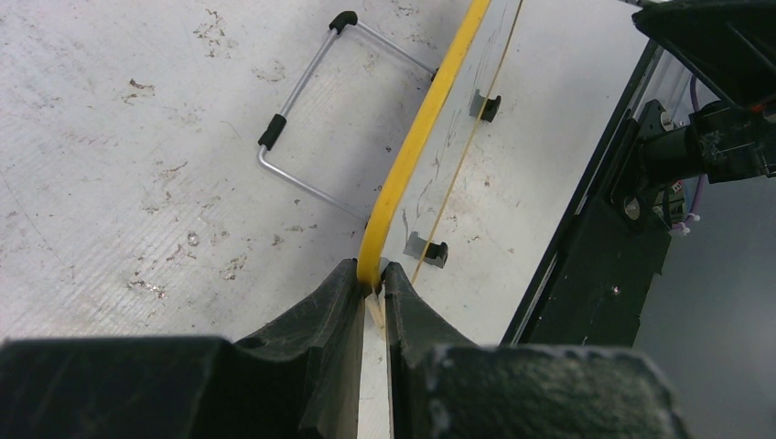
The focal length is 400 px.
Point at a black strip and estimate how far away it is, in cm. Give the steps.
Location: (267, 139)
Edges: (264, 145), (281, 116)
Span in pixels = √((281 - 264)² + (145 - 116)²) = 34 px
Real span ≈ 2.6 cm
Depth = focal length × real span / span in pixels = 400 × 2.6 / 34 = 30.6 cm
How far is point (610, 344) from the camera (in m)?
0.43
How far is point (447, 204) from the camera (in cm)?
36.1
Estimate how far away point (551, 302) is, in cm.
40.1
